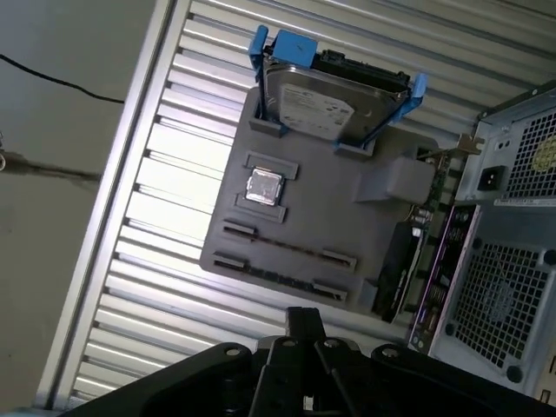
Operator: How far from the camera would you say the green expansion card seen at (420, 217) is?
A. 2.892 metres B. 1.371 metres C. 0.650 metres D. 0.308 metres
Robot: D.
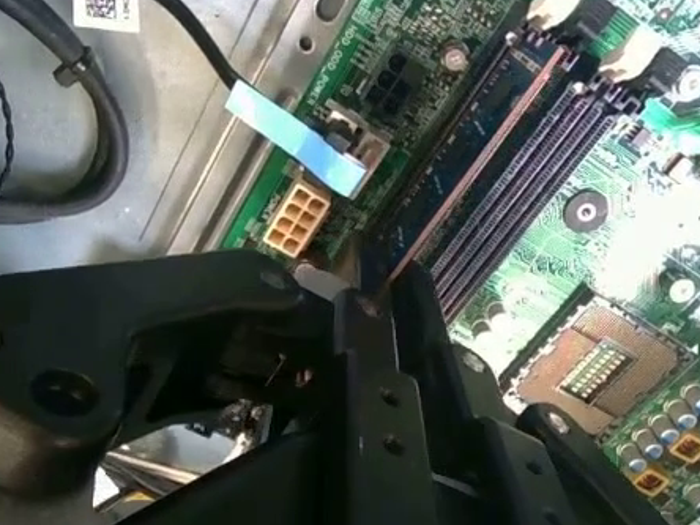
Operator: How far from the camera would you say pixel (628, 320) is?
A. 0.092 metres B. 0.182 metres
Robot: B.
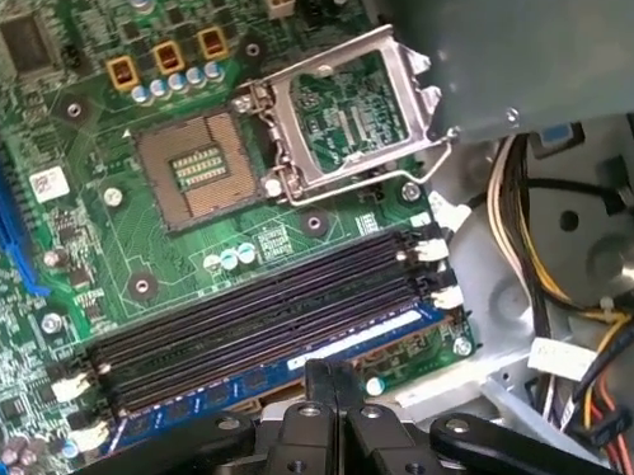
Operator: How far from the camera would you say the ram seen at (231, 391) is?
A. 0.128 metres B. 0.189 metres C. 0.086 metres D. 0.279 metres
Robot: B.
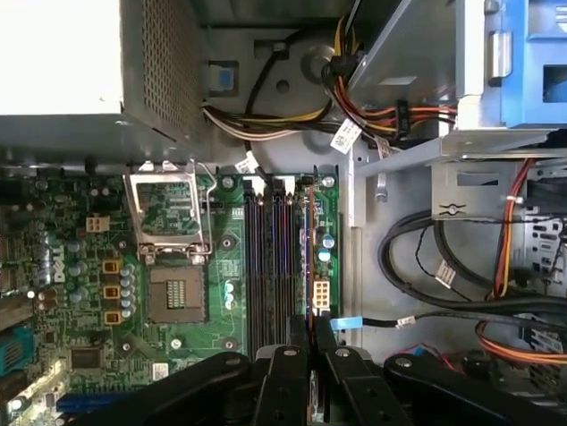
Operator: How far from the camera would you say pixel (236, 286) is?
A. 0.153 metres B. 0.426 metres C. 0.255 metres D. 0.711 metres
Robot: C.
